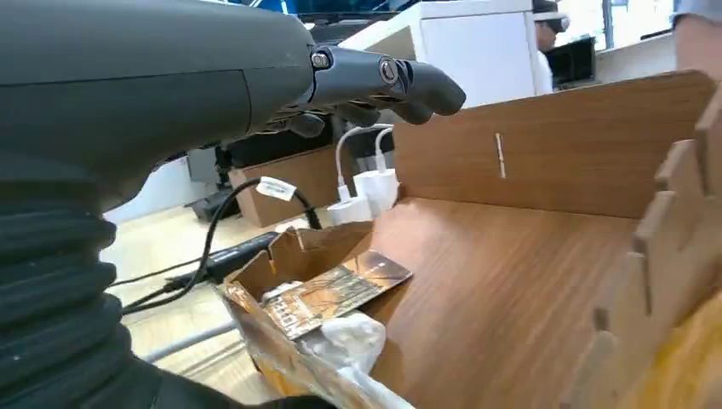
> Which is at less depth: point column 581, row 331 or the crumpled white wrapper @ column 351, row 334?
point column 581, row 331
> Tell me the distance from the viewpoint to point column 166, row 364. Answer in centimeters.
~27.4 centimeters
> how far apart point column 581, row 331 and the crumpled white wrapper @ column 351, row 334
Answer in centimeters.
~9.6 centimeters
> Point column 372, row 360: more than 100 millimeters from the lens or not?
yes
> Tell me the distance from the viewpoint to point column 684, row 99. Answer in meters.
~0.138 meters
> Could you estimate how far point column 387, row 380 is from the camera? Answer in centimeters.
~16.0 centimeters
